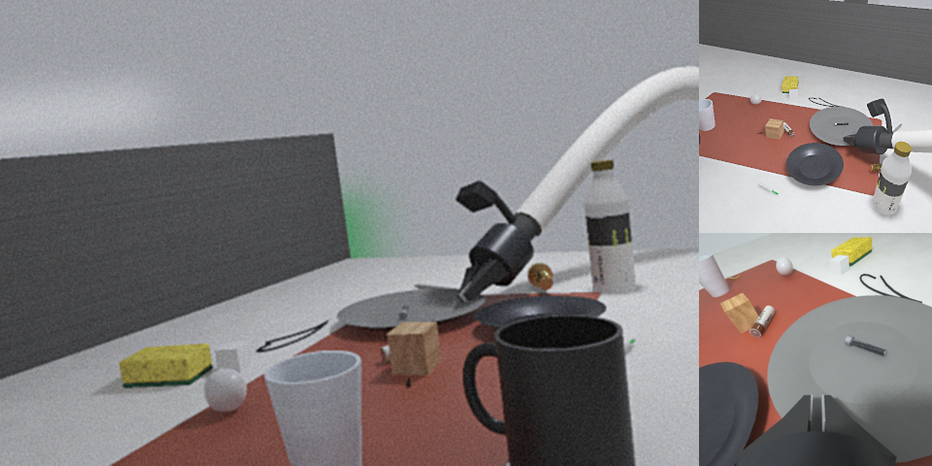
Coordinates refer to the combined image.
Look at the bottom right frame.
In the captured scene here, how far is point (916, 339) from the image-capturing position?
17.0cm

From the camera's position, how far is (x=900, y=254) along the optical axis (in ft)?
1.164

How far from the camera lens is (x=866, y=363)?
16.6 cm

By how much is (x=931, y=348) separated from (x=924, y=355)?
0.034 ft

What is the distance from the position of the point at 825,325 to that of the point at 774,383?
4.29 inches

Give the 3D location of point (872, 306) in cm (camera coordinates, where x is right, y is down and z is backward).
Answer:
(8.2, -6.2, -22.0)

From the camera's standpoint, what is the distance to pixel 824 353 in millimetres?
192

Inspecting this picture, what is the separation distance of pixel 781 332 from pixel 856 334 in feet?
0.388

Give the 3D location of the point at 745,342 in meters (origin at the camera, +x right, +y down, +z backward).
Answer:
(-0.113, -0.011, -0.255)

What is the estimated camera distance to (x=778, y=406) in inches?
5.58

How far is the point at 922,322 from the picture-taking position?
0.579 feet

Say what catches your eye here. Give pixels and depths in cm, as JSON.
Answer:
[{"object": "ball", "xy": [784, 266], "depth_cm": 39.0}, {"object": "battery", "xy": [762, 322], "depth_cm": 25.6}, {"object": "plate", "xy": [876, 386], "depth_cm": 14.6}, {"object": "block", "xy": [740, 312], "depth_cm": 25.6}, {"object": "bolt", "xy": [864, 346], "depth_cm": 17.3}]

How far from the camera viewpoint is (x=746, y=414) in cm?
14.9

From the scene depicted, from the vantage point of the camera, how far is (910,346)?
16.7 centimetres

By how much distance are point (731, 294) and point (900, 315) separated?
0.415 m
